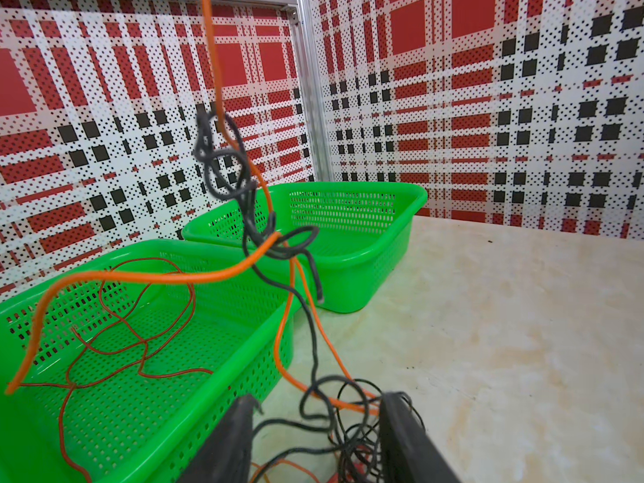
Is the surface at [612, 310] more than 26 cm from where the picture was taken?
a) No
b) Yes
b)
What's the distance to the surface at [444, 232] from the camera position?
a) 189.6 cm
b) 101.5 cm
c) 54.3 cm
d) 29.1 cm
c)
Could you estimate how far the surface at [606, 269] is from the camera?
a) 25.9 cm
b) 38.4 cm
b)
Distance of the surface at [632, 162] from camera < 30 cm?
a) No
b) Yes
a)
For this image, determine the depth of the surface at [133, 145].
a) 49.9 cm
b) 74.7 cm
a)
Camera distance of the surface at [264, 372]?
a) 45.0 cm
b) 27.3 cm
b)
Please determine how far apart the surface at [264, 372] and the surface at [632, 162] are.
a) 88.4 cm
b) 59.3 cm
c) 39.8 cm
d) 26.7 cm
b)
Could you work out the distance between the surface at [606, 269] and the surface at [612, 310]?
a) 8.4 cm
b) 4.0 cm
a)
